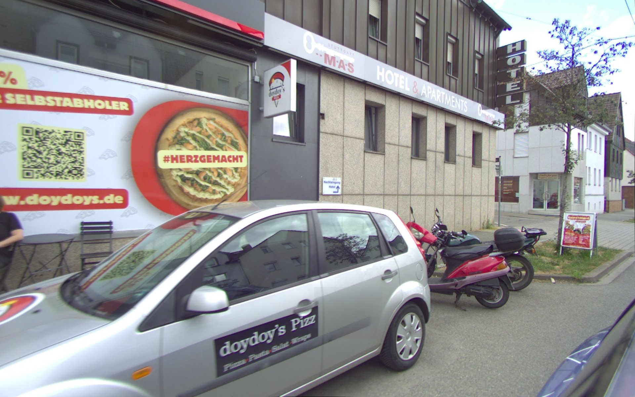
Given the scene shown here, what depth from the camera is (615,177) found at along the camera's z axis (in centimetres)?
3324

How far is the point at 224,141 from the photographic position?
245 inches

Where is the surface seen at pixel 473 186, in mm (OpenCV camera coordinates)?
(6196, -319, 12722)

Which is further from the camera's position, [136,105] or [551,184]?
[551,184]

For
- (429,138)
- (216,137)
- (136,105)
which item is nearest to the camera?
(136,105)

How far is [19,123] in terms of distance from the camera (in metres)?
4.39

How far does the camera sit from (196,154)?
5949 millimetres

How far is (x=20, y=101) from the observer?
4.38m

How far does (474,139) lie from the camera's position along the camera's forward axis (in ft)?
41.6

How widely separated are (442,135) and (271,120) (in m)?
6.88

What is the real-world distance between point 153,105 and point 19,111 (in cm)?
170

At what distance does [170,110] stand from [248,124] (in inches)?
58.8

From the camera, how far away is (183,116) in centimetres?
575

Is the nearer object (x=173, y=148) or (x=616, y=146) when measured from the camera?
(x=173, y=148)

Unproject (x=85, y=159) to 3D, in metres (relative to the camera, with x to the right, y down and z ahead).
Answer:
(-3.38, -0.50, 4.88)

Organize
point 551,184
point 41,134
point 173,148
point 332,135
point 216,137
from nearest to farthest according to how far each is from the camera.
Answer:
point 41,134 → point 173,148 → point 216,137 → point 332,135 → point 551,184

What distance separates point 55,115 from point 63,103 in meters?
0.20

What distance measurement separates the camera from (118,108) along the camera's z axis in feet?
16.8

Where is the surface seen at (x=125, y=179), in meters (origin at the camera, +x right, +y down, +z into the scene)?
(-2.98, -0.23, 5.21)

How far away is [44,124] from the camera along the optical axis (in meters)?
4.56

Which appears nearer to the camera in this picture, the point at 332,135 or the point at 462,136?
the point at 332,135

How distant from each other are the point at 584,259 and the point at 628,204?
4392 cm

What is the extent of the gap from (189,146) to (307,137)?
2.66 meters
